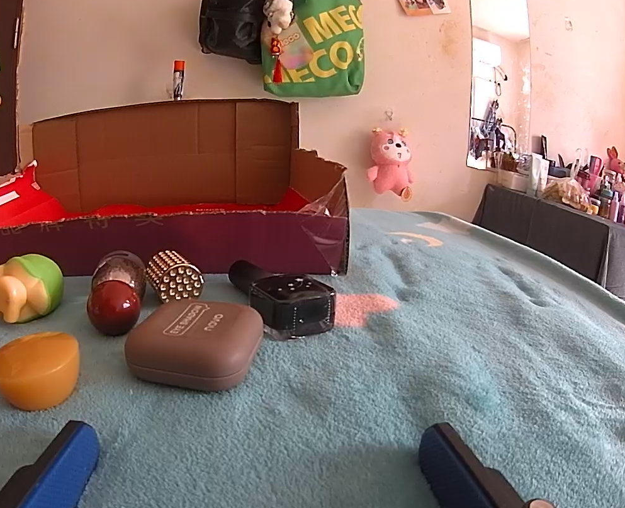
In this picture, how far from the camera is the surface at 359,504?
approximately 84 millimeters
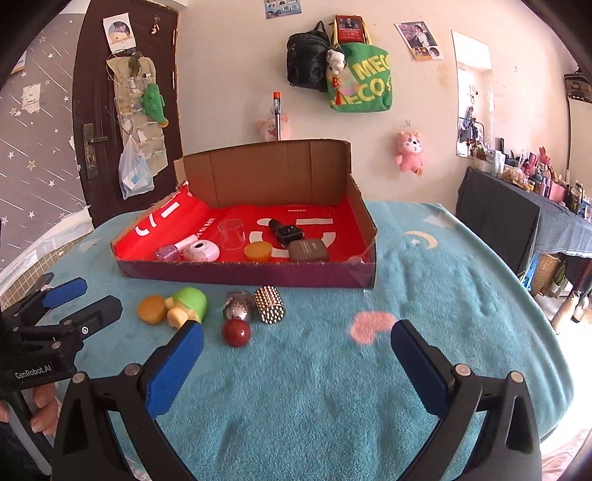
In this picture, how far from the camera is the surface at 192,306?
approximately 201 millimeters
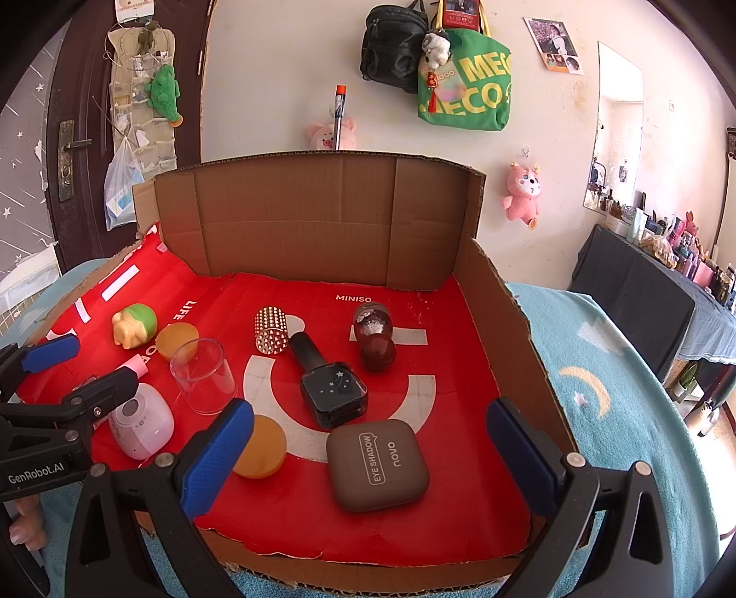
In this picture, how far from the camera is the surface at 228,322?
approximately 231 millimeters
